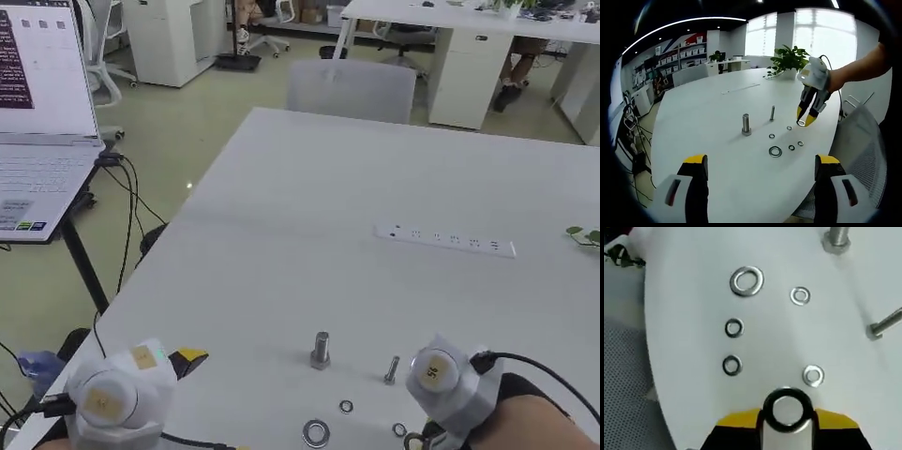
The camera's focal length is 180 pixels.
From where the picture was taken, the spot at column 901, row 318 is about 9.6 cm away.
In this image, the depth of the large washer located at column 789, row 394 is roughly 12.4 cm.
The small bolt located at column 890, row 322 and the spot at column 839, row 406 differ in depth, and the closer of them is the small bolt located at column 890, row 322.
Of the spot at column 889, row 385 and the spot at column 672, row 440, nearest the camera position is the spot at column 889, row 385.
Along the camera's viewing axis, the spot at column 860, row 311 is 15.6 cm out.
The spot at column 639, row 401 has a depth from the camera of 18.2 cm.
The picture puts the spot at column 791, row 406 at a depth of 15.2 cm.
